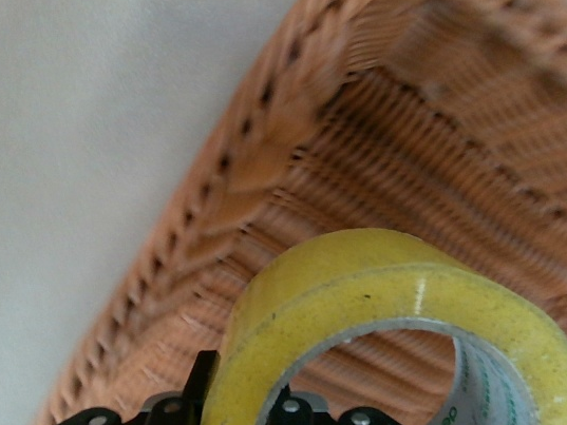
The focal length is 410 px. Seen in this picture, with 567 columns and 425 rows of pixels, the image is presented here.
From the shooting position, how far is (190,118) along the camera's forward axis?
14.7cm

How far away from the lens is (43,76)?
13.7 cm

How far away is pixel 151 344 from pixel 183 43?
0.429ft

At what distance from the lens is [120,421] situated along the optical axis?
0.368 feet

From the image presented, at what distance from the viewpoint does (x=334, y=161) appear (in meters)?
0.161

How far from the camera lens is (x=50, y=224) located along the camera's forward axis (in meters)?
0.159

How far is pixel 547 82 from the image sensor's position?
13.2 cm

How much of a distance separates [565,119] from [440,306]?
8.5 centimetres

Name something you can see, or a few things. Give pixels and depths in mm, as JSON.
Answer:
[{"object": "tape", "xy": [369, 278], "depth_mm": 102}]

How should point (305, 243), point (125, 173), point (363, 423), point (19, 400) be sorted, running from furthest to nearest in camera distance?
point (19, 400) → point (125, 173) → point (305, 243) → point (363, 423)

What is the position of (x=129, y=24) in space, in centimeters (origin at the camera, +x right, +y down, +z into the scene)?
(-5.1, -6.2, 13.3)

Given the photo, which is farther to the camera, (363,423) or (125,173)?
(125,173)

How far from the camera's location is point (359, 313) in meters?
0.103

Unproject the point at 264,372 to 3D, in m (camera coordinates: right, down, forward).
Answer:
(-0.005, 0.042, 0.105)

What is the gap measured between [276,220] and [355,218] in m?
0.033

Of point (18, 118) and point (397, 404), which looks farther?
point (397, 404)

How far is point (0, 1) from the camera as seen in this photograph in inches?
4.97

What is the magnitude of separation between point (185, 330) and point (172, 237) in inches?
1.89
